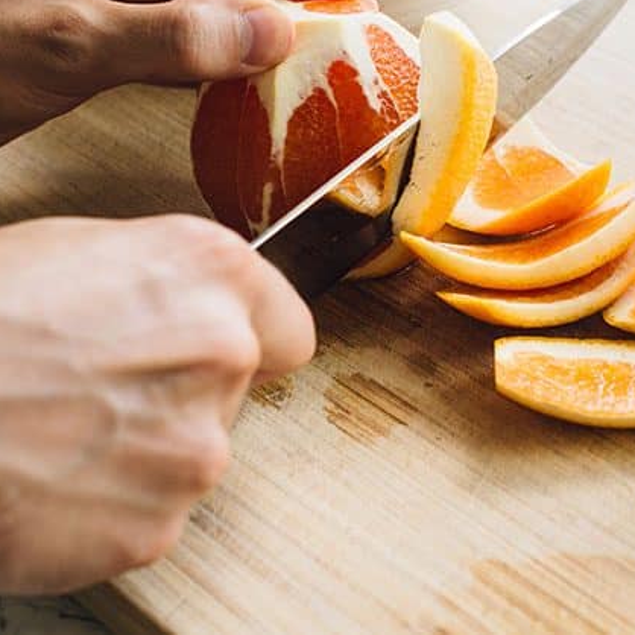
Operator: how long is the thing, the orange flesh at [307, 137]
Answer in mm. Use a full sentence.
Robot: Measured along its longest side, the orange flesh at [307, 137] is about 75 mm.
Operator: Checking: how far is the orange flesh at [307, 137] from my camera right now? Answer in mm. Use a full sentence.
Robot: The depth of the orange flesh at [307, 137] is 549 mm.
